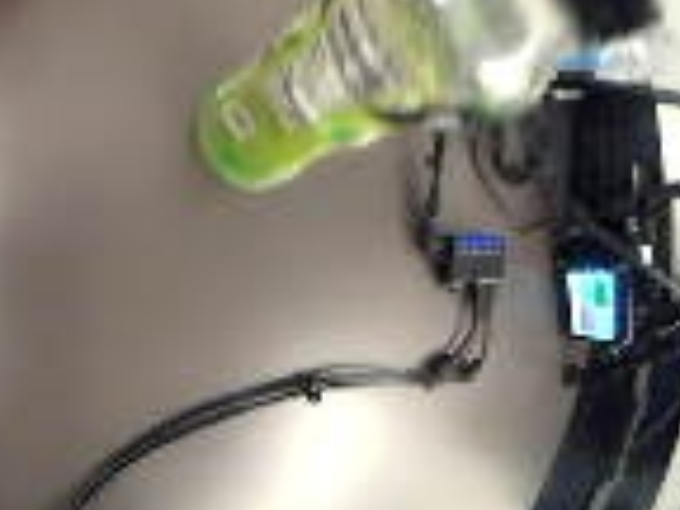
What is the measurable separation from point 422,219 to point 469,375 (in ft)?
0.532

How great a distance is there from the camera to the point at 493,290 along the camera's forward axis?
1.178 ft

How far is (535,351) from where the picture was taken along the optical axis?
0.423 metres

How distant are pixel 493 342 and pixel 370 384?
170 mm

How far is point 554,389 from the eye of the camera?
17.86 inches

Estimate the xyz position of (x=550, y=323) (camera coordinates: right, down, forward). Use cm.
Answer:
(27.8, 9.0, 44.0)

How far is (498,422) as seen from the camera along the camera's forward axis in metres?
0.385

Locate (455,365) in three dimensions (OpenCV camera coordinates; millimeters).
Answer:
(113, 106, 336)

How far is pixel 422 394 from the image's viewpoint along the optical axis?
0.318 meters

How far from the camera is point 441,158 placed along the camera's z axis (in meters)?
0.315

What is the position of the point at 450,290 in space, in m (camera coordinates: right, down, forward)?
(0.104, 0.033, 0.332)

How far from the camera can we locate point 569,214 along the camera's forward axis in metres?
0.463

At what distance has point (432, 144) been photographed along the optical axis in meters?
0.324

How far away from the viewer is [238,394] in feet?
0.733
